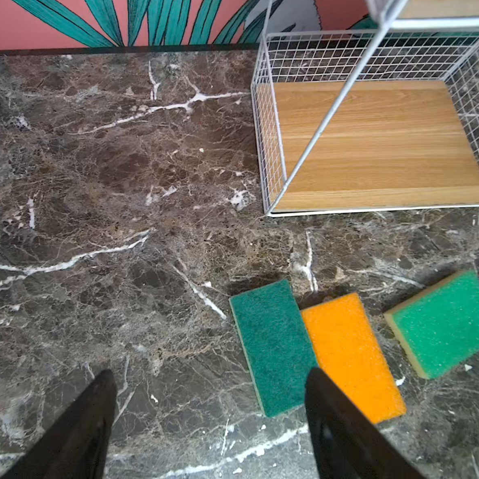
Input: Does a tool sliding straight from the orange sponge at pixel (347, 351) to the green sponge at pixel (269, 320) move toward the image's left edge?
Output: yes
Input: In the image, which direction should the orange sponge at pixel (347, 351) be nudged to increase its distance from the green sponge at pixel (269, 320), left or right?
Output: right
